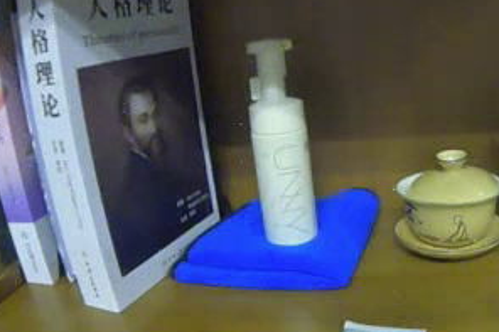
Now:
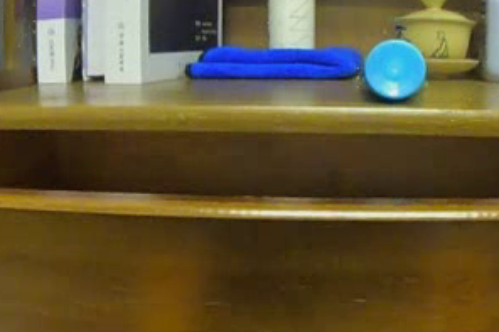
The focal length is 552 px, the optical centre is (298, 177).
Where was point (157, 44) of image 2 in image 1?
[131, 260]
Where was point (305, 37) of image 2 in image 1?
[303, 215]
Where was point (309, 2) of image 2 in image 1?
[302, 175]
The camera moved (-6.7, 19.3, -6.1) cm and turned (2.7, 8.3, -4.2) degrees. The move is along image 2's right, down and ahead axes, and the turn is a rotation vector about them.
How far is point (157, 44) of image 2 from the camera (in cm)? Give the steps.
In image 1: (131, 260)
Lens distortion: too large to triangulate
Depth by eye ≈ 41.4 cm
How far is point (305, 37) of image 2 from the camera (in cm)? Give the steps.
In image 1: (303, 215)
Lens distortion: too large to triangulate
Depth by eye ≈ 47.8 cm
